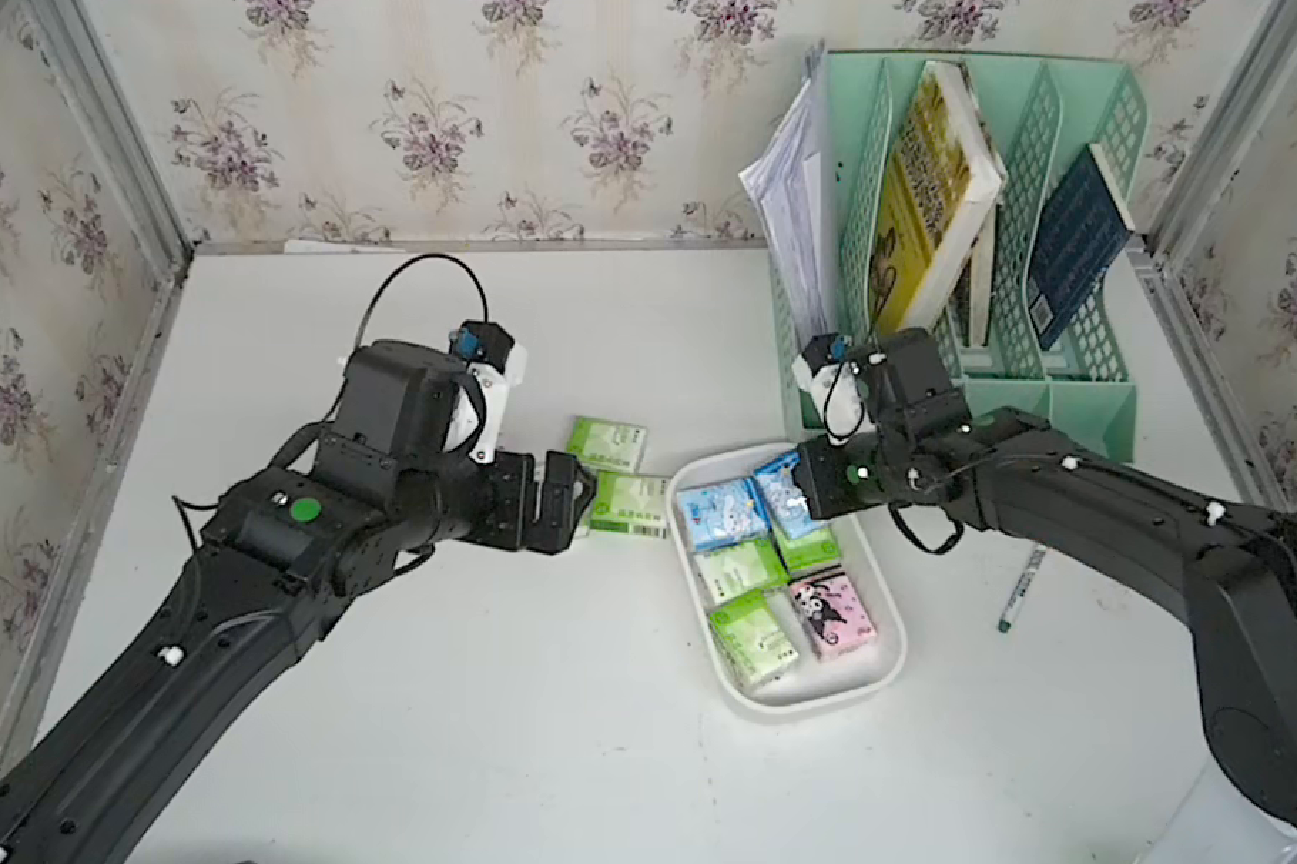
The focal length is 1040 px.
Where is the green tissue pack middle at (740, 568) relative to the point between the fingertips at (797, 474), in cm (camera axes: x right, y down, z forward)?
-5.3, 8.2, -1.6
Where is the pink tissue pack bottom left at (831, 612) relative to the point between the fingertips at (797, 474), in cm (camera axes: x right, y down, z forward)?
2.3, 11.5, -4.2
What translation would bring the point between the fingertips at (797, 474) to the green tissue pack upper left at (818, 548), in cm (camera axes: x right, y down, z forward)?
1.9, 6.6, -0.5
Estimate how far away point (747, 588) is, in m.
0.923
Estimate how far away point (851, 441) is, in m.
0.844
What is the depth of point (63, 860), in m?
0.414
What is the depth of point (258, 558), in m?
0.517
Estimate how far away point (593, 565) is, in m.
0.975
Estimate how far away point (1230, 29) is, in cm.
105.1
